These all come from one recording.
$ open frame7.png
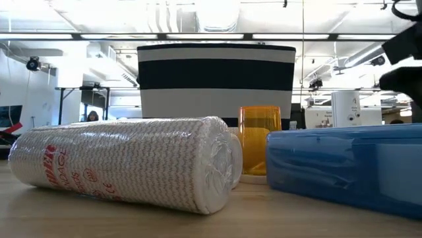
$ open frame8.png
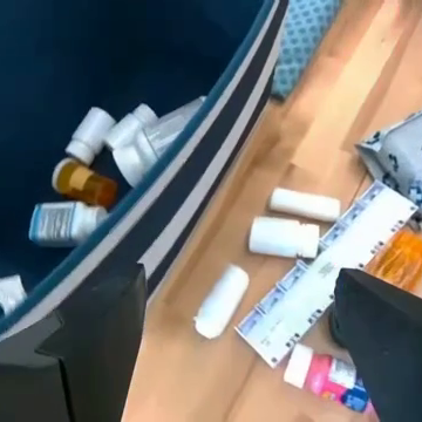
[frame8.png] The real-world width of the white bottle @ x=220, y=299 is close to 32 mm.
